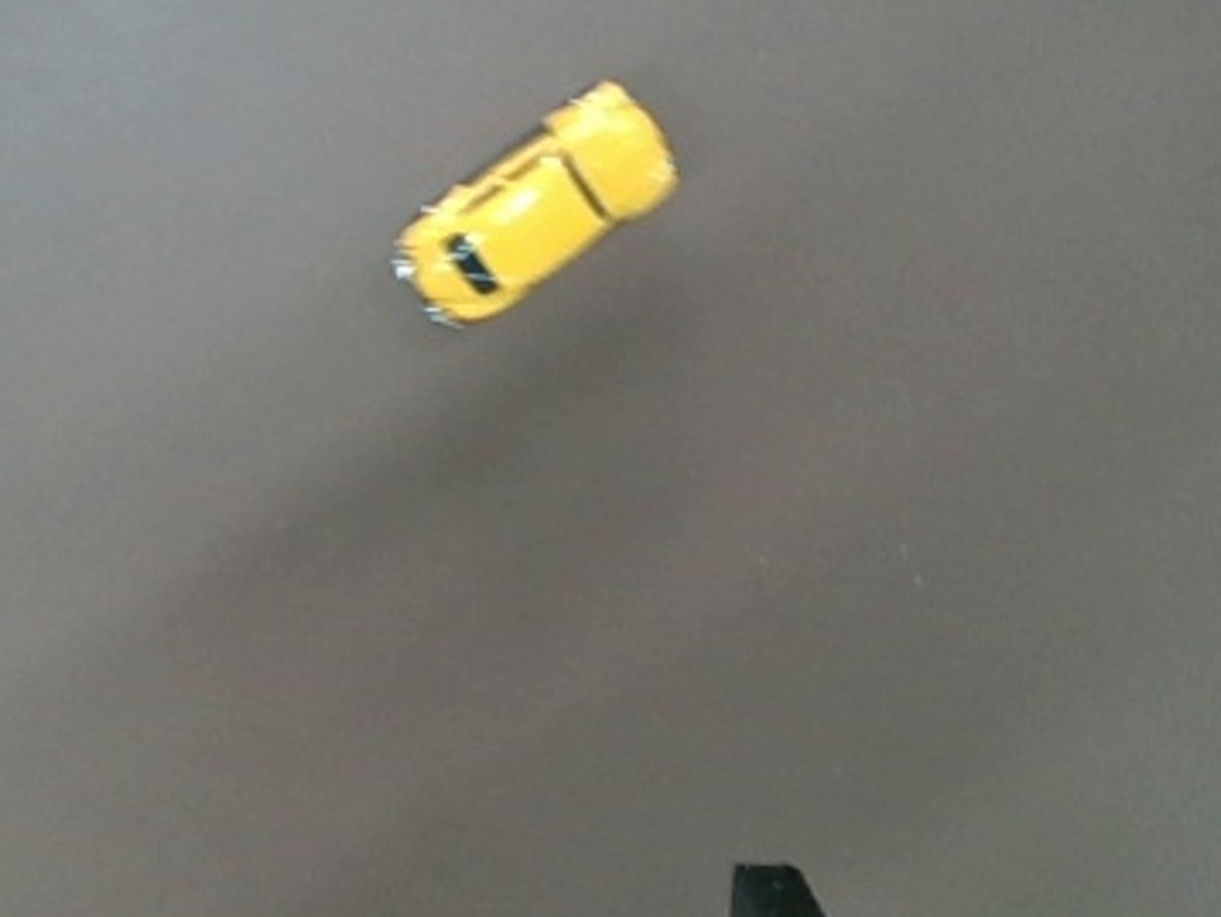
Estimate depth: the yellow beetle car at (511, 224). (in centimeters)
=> 47.8 centimeters.
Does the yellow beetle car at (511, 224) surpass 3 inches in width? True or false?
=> False.
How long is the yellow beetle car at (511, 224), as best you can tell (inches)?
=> 4.2 inches.
